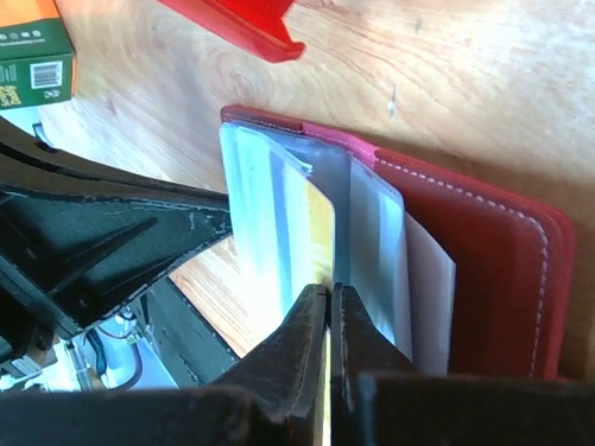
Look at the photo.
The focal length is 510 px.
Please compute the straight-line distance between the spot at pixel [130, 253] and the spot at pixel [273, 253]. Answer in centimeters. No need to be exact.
6 centimeters
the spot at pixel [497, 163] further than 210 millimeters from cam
No
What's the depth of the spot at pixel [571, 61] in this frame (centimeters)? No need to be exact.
9 centimeters
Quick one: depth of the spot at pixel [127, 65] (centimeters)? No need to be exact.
31 centimeters
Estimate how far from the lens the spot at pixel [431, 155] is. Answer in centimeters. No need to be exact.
13 centimeters
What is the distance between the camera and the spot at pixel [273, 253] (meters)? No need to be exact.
0.20 meters
